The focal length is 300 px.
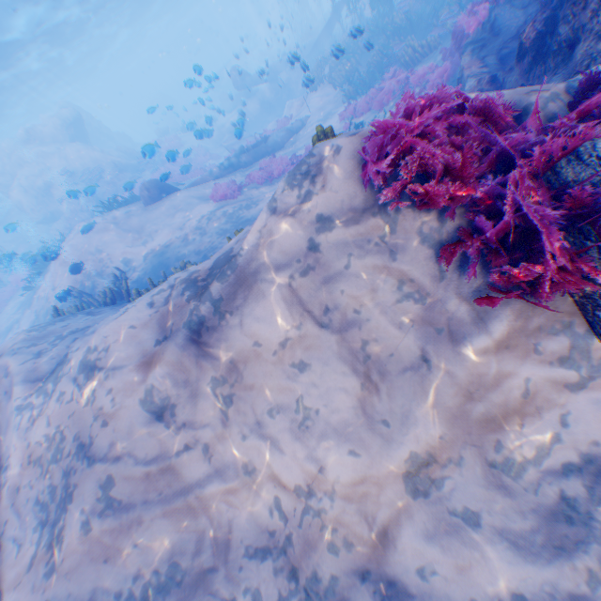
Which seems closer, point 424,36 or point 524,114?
point 524,114

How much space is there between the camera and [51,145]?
83.7 feet

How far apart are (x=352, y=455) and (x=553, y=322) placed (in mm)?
2395

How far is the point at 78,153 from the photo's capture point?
2447cm

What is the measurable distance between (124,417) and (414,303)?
12.8 ft

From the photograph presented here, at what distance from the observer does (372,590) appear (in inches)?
109

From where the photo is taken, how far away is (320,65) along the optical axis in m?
19.4

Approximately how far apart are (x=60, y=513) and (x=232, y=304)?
347cm

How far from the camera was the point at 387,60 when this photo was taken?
1436 cm

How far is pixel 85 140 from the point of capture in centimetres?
2805

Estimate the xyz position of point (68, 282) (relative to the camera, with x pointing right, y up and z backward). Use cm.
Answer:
(-1013, 80, -1310)

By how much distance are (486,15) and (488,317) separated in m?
10.0

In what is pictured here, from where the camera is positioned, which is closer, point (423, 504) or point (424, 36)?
point (423, 504)

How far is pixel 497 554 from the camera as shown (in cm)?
256

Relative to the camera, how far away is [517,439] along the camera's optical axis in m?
2.77

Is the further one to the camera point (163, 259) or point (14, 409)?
point (163, 259)

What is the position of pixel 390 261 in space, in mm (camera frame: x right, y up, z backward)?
(1030, 448, -3451)

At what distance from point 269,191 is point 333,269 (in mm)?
10262

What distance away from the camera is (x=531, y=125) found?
282 cm

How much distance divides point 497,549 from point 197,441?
3.24m

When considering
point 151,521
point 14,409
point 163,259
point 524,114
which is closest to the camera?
point 524,114

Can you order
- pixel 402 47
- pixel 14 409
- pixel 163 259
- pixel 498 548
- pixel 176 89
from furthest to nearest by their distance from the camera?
pixel 176 89 → pixel 402 47 → pixel 163 259 → pixel 14 409 → pixel 498 548

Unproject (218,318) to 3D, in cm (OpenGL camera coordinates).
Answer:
(-107, -24, -391)
